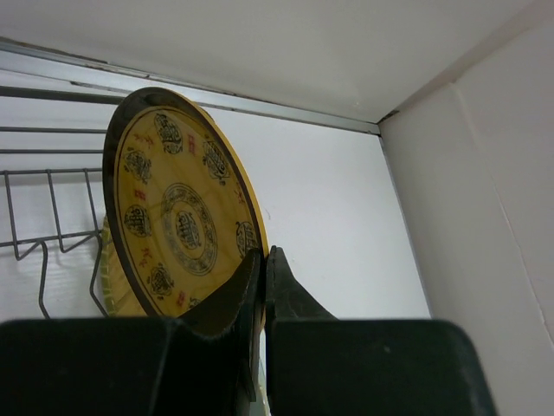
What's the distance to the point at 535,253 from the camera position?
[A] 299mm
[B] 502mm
B

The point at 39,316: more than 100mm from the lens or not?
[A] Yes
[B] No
A

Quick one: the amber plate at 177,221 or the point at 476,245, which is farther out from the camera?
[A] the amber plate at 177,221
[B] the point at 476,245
B

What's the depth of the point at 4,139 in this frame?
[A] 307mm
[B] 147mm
A

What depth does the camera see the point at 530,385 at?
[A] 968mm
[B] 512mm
B

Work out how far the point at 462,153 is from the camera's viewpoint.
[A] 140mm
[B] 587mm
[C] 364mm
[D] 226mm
B

